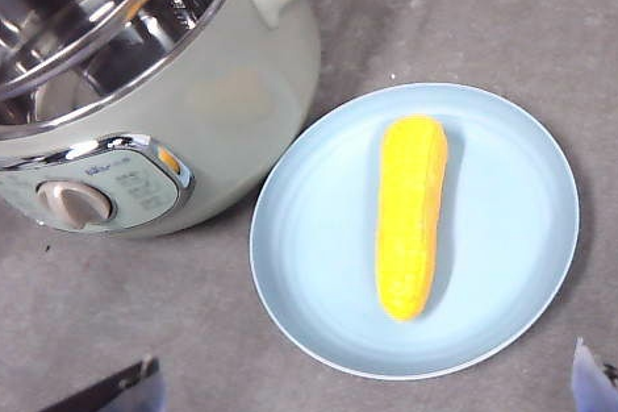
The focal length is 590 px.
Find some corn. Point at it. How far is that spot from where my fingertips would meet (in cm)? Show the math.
Where the fingertips would meet: pixel (372, 373), depth ~ 13.4 cm
Corn: pixel (413, 149), depth ~ 35.8 cm
Forward = object depth - fingertip depth = 35.8 - 13.4 = 22.4 cm
Right of the fingertips ~ 2.4 cm
Down from the fingertips ~ -9.2 cm
Straight-line distance = sqrt(forward**2 + right**2 + down**2) = sqrt(22.4**2 + 2.4**2 + (-9.2)**2) = 24.3 cm
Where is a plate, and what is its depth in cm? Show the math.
Position in the image: (510, 202)
Edges: (251, 231), (577, 231)
Size in the image = 577 - 251 = 326 px
Real size ~ 19.8 cm
Depth = focal length * real size / size in the image = 590 * 19.8 / 326 = 35.8 cm
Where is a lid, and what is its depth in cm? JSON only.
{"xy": [30, 9], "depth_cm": 42.1}
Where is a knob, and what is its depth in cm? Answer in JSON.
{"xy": [78, 204], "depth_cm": 34.5}
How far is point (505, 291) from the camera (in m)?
0.34
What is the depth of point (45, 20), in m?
0.43
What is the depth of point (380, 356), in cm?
33.8
